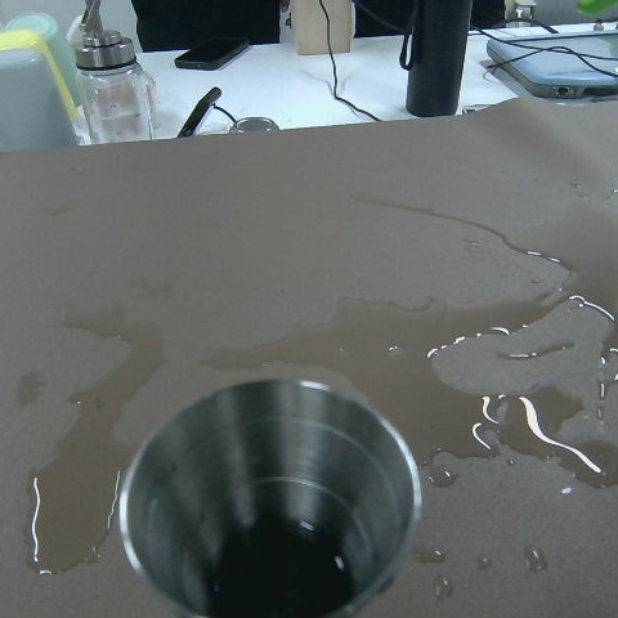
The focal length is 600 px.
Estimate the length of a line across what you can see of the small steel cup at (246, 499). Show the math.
Real size ≈ 4.7 cm
Endpoints: (121, 499), (420, 499)
Size in the image = 420 - 121 = 299 px
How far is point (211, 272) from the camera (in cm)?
35.0
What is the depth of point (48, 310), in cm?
32.4
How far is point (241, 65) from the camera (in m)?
1.020
